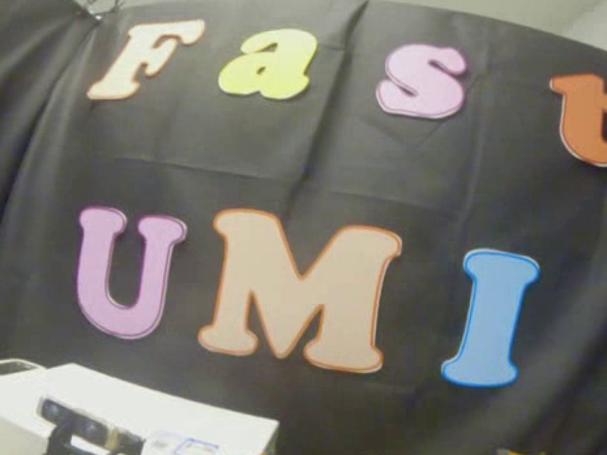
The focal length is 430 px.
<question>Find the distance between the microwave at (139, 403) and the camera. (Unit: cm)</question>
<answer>About 60.4cm</answer>
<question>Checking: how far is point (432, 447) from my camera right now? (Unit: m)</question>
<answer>About 0.701m</answer>
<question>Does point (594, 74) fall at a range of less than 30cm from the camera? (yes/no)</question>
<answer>No</answer>
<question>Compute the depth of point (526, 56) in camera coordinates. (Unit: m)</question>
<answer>About 0.865m</answer>
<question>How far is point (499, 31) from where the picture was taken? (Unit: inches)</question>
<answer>About 35.7in</answer>
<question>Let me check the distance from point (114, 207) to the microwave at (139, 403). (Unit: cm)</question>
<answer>About 52.4cm</answer>
